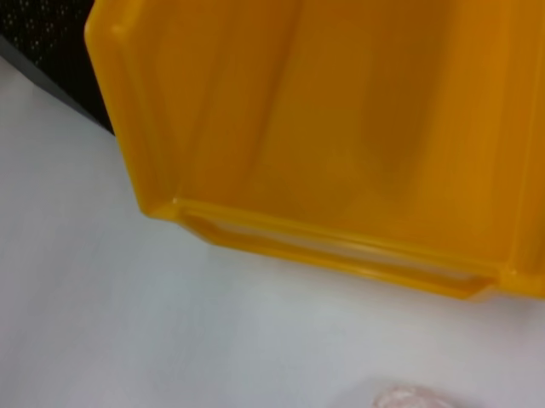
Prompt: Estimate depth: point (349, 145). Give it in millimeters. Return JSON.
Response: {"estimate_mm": 245}

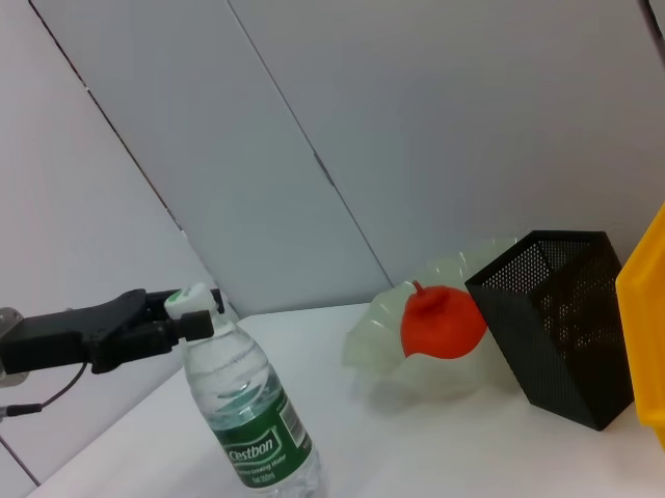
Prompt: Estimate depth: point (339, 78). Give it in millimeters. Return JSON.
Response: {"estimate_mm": 676}

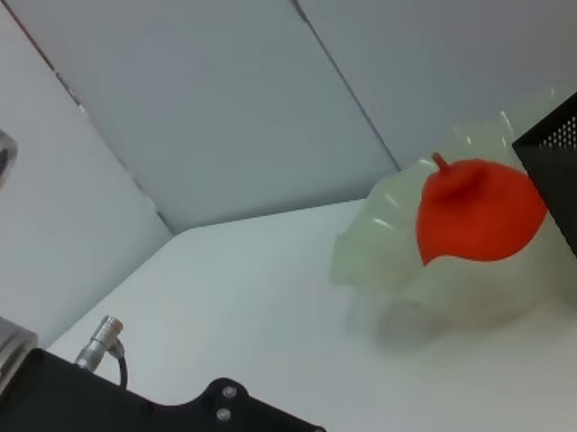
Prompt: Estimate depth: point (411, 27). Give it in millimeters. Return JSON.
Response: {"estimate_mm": 701}

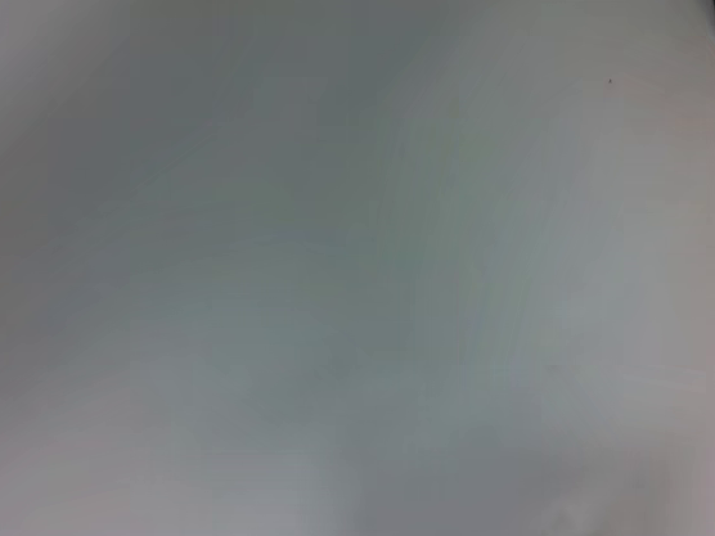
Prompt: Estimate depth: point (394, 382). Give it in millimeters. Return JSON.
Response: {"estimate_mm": 205}

